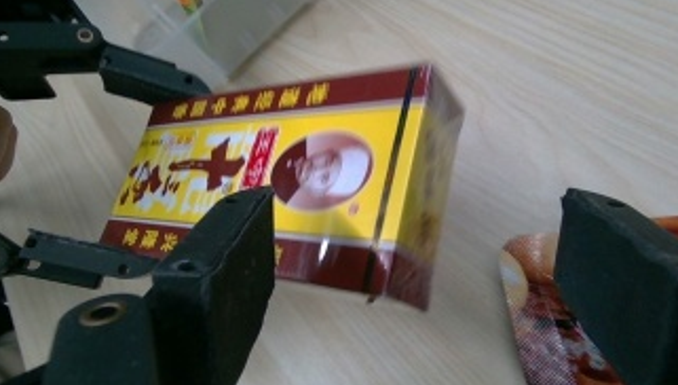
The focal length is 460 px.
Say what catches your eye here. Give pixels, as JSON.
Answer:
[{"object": "snack bag", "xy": [600, 373]}]

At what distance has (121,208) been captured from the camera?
168 millimetres

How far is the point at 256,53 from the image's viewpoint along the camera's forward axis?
0.297m

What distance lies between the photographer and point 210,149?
0.494ft

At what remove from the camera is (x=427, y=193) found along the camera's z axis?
0.113 metres

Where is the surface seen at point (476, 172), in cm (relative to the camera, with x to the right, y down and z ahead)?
(6.0, -0.9, 19.8)

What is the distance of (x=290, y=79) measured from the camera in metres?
0.274

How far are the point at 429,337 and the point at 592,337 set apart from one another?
95mm

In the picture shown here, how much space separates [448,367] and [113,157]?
247 millimetres

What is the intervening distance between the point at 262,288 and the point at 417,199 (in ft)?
0.142

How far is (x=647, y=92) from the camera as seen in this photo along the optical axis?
0.184 metres

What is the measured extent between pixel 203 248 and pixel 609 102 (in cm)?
18.6

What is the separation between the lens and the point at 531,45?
0.218 m

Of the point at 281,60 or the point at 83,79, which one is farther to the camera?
the point at 83,79

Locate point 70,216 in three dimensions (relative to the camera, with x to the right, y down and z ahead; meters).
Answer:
(-0.164, 0.015, 0.294)

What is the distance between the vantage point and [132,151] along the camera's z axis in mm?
301

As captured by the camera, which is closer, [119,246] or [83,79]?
[119,246]

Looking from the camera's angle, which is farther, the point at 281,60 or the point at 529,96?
the point at 281,60
